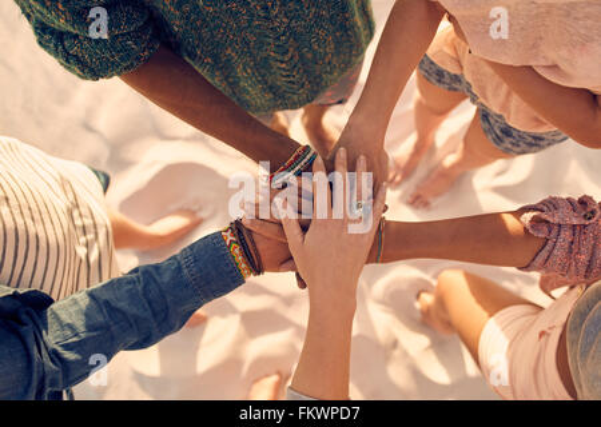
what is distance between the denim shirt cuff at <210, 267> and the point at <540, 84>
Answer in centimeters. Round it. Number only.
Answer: 50
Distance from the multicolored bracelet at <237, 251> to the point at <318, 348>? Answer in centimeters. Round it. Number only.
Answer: 18
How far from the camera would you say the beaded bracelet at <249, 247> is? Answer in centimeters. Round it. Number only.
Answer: 77
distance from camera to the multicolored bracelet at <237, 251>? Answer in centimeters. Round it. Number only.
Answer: 76
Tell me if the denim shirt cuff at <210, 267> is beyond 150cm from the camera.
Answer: No.
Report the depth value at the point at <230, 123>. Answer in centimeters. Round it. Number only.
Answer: 75
